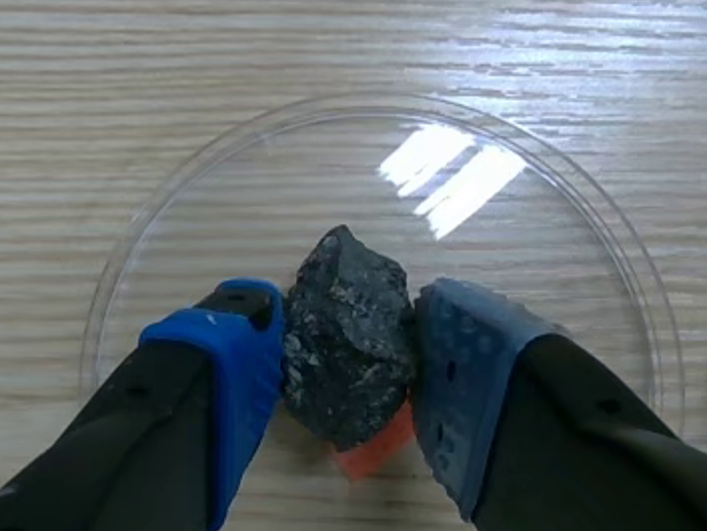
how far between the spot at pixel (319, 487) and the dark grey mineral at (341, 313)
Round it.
I get 3 cm.

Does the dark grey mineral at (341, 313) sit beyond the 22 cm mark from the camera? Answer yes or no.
No.

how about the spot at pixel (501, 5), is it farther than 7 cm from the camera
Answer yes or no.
Yes.

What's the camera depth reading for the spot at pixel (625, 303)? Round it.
About 14 cm from the camera.

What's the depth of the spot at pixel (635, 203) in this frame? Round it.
14 cm or so.

